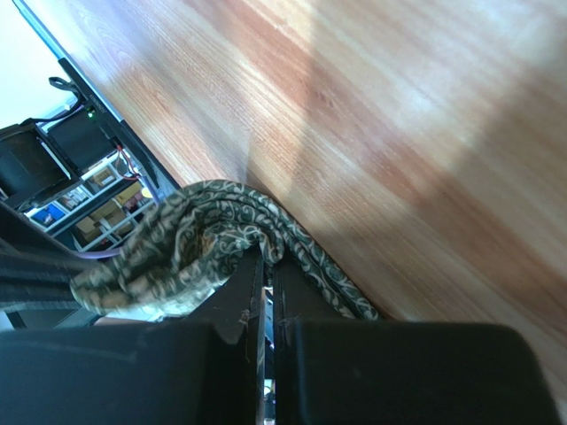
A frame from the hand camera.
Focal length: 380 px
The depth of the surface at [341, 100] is 62 millimeters.
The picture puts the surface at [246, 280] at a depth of 104 millimeters.
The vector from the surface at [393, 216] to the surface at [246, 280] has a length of 48 millimeters.
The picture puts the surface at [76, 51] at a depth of 329 millimeters.
